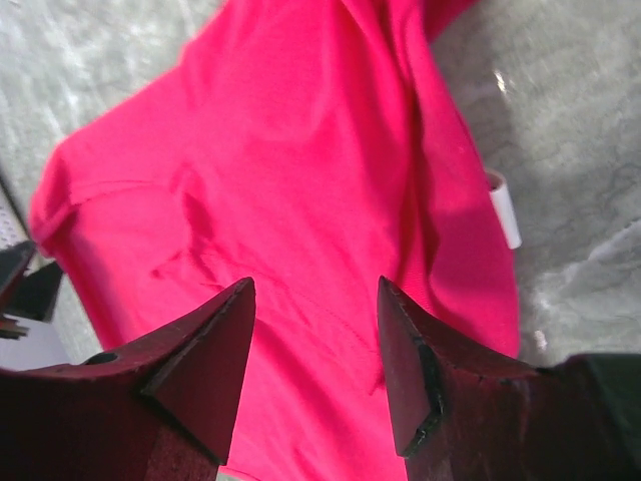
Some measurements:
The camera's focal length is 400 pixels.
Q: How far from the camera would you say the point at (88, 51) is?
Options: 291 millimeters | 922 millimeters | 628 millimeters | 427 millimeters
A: 291 millimeters
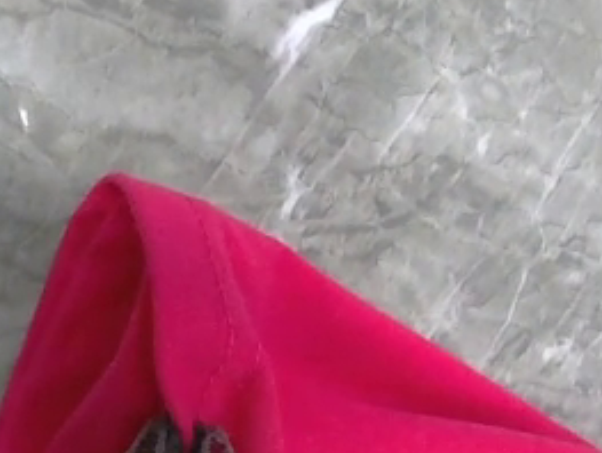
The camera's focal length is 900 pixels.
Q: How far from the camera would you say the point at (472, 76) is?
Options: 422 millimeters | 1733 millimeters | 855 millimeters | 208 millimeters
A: 208 millimeters
